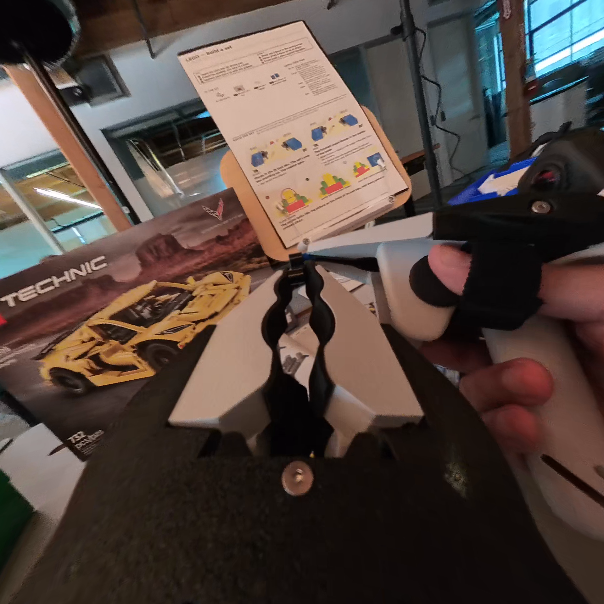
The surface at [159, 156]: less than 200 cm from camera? No
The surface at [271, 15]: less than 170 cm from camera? No
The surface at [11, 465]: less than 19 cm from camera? No
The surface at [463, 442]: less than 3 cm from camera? No
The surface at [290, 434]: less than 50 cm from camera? Yes
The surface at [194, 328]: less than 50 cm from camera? Yes
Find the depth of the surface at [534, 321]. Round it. 11 cm
